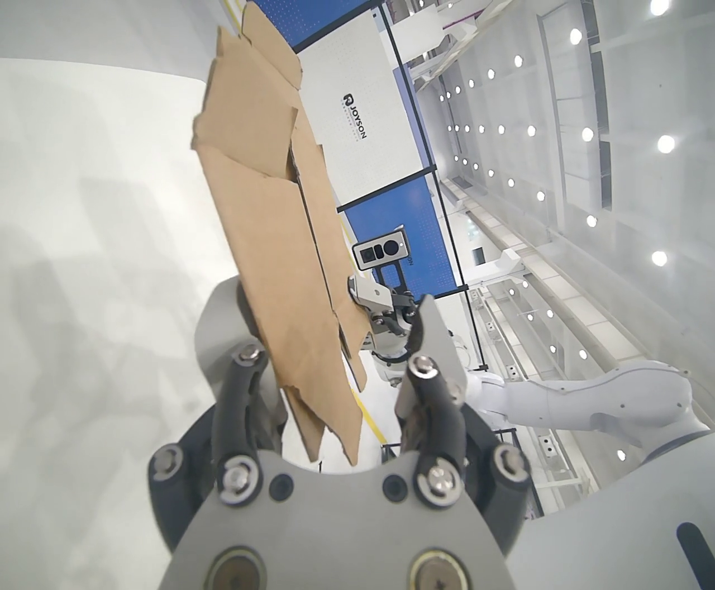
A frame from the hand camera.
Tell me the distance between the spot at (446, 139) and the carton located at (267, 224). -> Approx. 7.72 metres.
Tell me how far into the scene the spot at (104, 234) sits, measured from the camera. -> Approx. 0.23 metres.
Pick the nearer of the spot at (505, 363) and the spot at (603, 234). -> The spot at (603, 234).
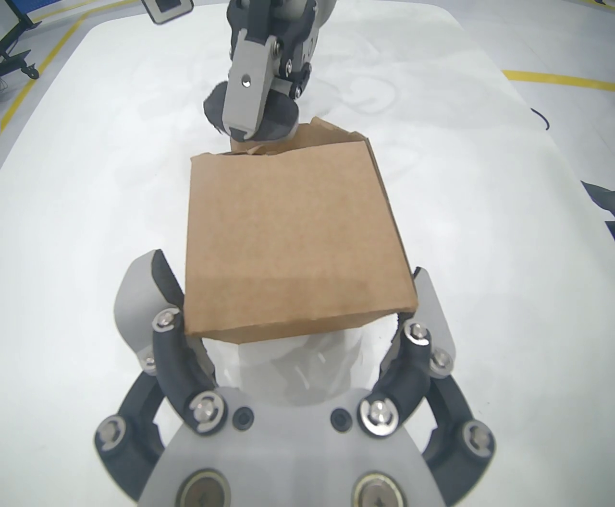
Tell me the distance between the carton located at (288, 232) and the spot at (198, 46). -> Approx. 0.36 metres.
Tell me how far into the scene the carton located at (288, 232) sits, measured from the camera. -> Approx. 0.09 metres.
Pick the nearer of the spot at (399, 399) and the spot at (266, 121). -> The spot at (399, 399).
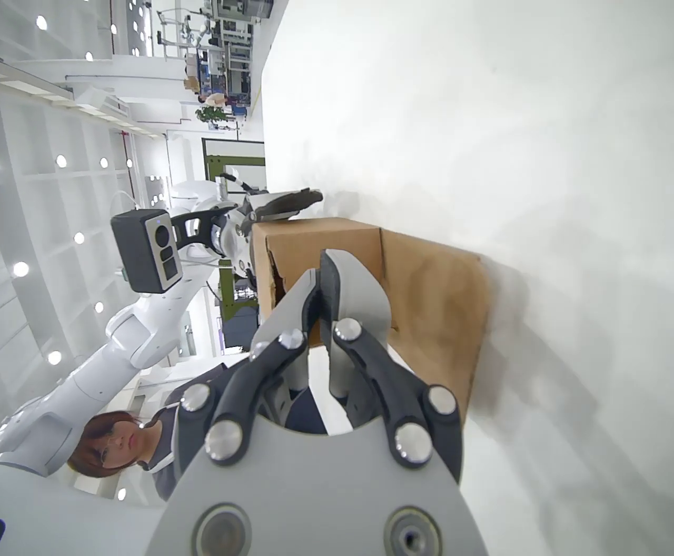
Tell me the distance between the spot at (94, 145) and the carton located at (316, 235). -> Approx. 7.12 metres.
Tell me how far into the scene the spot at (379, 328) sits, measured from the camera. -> Approx. 0.09 metres.
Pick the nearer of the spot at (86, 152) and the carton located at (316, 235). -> The carton located at (316, 235).
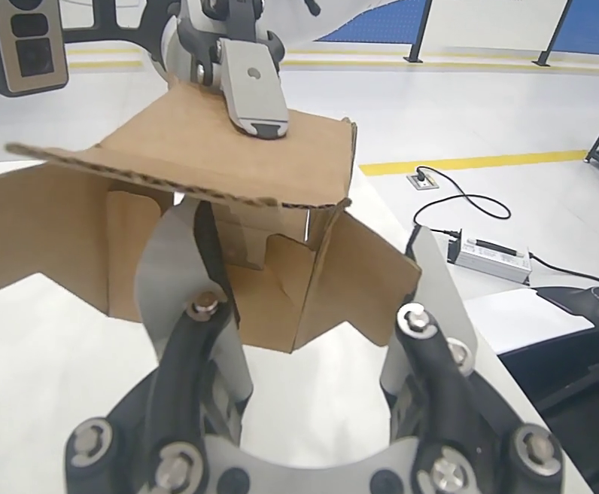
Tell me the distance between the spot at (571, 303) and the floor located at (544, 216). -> Approx. 1.03 metres.
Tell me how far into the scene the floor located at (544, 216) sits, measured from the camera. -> Approx. 1.56 metres.
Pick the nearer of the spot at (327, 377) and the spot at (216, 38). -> The spot at (216, 38).
